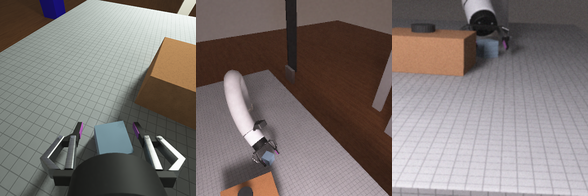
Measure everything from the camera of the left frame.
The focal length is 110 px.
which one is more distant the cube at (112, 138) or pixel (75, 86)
Pixel (75, 86).

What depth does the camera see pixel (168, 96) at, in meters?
0.165 meters.

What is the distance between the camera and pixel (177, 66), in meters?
0.170 meters.

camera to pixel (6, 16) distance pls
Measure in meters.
1.950 meters.

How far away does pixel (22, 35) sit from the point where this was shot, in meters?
1.596 meters.

